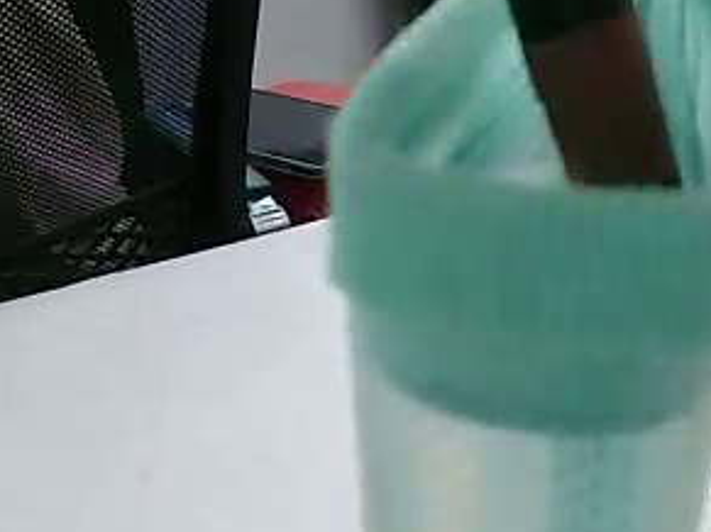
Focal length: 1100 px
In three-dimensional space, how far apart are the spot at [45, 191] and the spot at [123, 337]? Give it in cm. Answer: 23.9 cm.
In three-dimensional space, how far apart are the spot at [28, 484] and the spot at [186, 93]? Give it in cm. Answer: 35.8 cm.
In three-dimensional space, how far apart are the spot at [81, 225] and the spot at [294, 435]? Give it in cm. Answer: 33.9 cm.
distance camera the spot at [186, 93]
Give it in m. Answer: 0.697 m.
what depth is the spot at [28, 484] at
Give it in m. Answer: 0.387 m.
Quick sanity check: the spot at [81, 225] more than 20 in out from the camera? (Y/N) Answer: Y.
